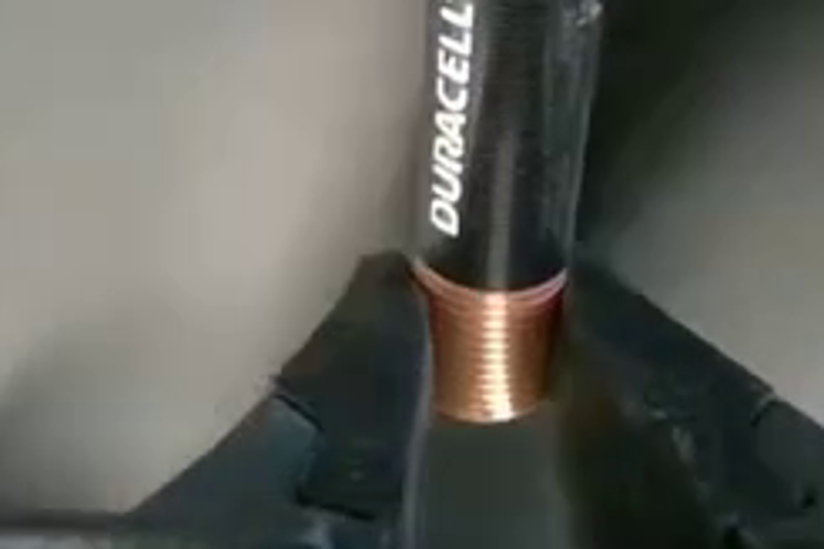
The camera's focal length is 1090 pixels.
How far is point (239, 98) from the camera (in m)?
0.108
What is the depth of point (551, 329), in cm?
9.6
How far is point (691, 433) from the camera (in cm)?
6.9
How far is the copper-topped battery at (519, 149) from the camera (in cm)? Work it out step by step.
Physical span ≈ 1.3 cm
Edge pixels: (421, 144), (582, 153)
Span in the image = sqrt((582 - 421)^2 + (153 - 144)^2) = 161 px
Distance from the camera = focal length * physical span / span in the image = 1090 * 1.3 / 161 = 8.8 cm
